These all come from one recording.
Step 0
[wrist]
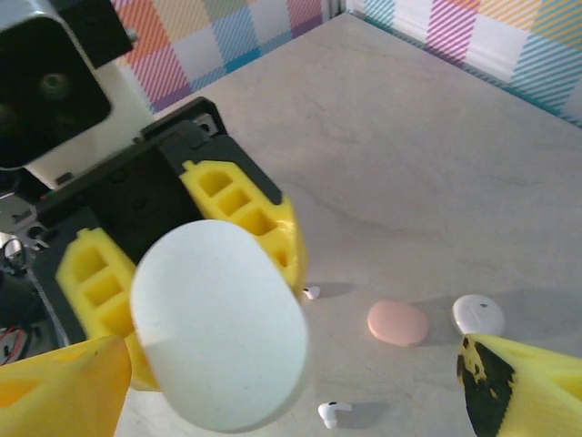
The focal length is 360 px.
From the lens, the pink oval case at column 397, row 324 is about 363 millimetres away.
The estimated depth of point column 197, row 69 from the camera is 735 millimetres.
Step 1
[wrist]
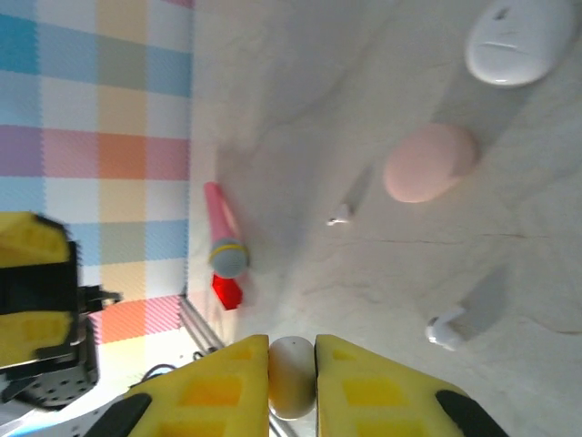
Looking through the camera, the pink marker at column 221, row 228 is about 514 millimetres away.
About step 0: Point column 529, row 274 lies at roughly 392 millimetres from the camera.
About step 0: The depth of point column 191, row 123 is 147 millimetres.
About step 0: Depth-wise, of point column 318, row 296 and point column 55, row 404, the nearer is point column 55, row 404.
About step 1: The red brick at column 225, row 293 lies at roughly 523 millimetres from the camera.
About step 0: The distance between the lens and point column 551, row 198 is 438 millimetres.
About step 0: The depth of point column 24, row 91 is 98 millimetres.
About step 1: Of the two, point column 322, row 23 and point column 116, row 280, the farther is point column 116, row 280.
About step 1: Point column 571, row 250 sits 180 millimetres from the camera.
